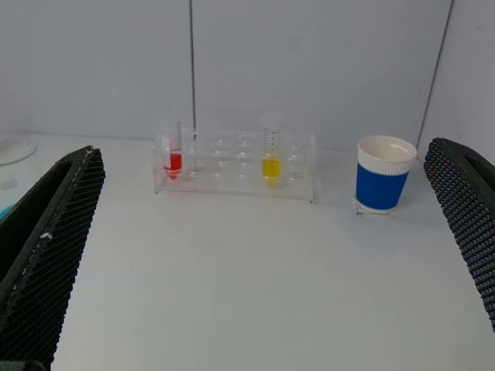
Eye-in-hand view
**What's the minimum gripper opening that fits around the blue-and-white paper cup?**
about 2.5 inches

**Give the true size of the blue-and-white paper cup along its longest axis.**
about 4.3 inches

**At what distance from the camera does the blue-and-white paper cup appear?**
about 23.3 inches

